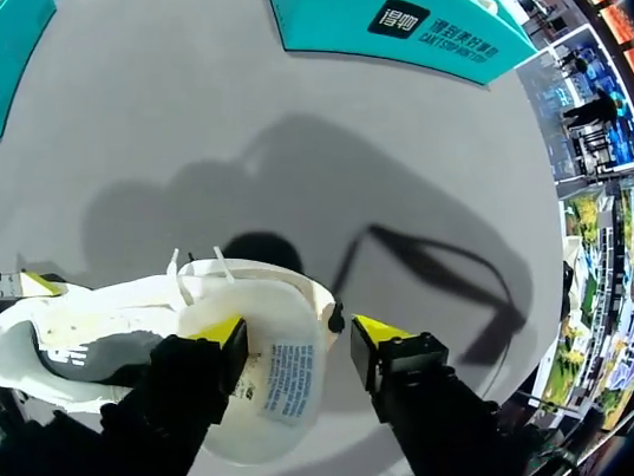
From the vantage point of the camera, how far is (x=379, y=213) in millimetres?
231

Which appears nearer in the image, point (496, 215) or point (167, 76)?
point (167, 76)

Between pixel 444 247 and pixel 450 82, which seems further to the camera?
pixel 450 82

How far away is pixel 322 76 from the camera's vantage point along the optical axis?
0.729ft

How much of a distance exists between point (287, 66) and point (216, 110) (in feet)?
0.289

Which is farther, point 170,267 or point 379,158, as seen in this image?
point 379,158

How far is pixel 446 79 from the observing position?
0.280 m

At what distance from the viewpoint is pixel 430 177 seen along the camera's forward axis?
0.253 meters

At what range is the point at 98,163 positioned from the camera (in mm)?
157

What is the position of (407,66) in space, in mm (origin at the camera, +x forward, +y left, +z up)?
(258, -124, 222)

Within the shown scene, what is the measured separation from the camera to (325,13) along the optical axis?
163mm

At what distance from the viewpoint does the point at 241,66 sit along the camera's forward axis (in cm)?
19.8

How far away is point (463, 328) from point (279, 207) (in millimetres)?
266

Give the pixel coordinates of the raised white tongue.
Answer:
(278, 399)

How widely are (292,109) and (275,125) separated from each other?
25 mm

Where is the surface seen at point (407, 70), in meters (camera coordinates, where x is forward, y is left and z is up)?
(0.257, -0.123, 0.215)

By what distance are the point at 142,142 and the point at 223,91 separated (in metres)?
0.089

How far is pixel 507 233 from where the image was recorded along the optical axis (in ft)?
0.980
